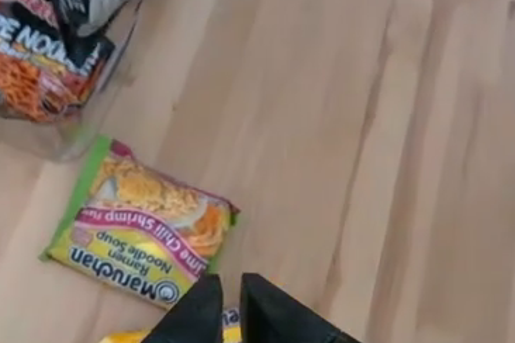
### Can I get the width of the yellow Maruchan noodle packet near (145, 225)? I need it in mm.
134 millimeters

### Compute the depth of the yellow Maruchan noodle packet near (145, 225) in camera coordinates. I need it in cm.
38 centimeters

